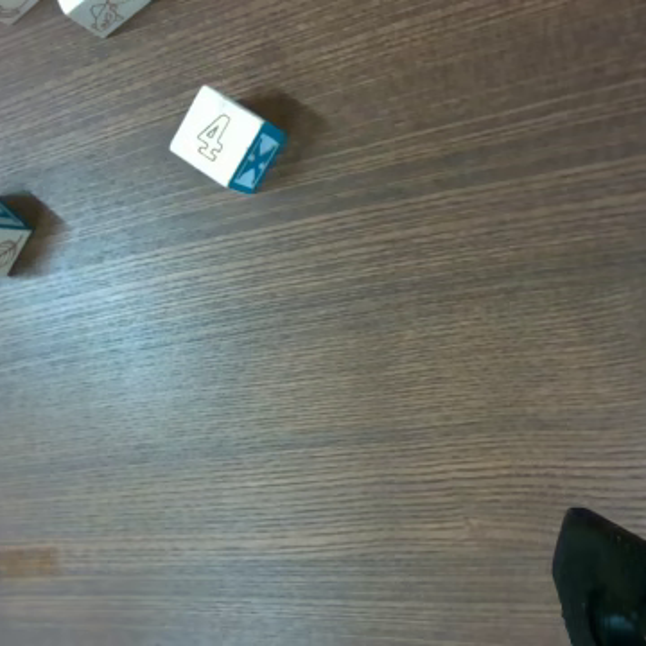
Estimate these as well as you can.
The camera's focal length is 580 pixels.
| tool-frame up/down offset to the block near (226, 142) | 0.040 m up. |
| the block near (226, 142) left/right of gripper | Left. |
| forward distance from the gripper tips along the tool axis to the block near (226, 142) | 0.165 m. |
